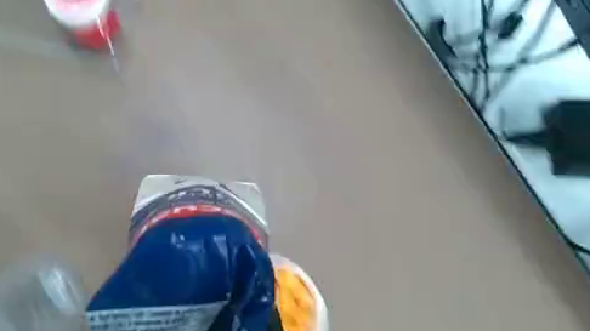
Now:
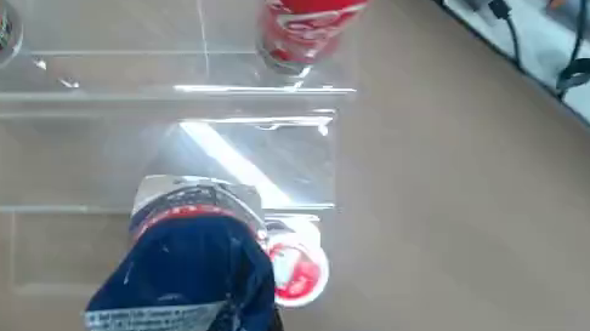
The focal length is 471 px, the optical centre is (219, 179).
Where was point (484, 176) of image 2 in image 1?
[295, 9]
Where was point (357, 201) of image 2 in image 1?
[179, 2]
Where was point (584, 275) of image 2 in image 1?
[358, 115]
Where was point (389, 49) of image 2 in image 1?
out of view
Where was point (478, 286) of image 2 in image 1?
[267, 103]
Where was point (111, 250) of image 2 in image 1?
out of view
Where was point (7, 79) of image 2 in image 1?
out of view
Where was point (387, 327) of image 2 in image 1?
[179, 119]
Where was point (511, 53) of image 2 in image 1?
out of view
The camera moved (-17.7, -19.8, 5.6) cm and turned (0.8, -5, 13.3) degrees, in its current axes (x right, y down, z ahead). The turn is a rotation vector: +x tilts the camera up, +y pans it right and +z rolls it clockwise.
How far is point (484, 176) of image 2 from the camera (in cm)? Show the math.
Match in image 1: (295, 9)
Lens distortion: small
With the camera's turn undone = (295, 9) rotated by (-0.8, 5, -13.3) degrees = (296, -4)
Disparity in x = 296 − 484 = -188 px
Pixels from centre = 296 − 219 = 77 px
Depth = (focal length × move right − pixels from centre × move ahead) ÷ disparity = (471 × (-17.7) − 77 × 5.6) ÷ (-188) = (-8336.7 − 431.2) ÷ (-188) = -8767.9 ÷ (-188) = 46.6 cm
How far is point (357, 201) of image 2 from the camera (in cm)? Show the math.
Match in image 1: (179, 2)
Lens distortion: small
With the camera's turn undone = (179, 2) rotated by (-0.8, 5, -13.3) degrees = (182, 20)
Disparity in y = 20 − 201 = -181 px
Pixels from centre = 20 − 179 = -159 px
Depth = (focal length × move down − pixels from centre × move ahead) ÷ disparity = (471 × (-19.8) − (-159) × 5.6) ÷ (-181) = (-9325.8 − (-890.4)) ÷ (-181) = -8435.4 ÷ (-181) = 46.6 cm
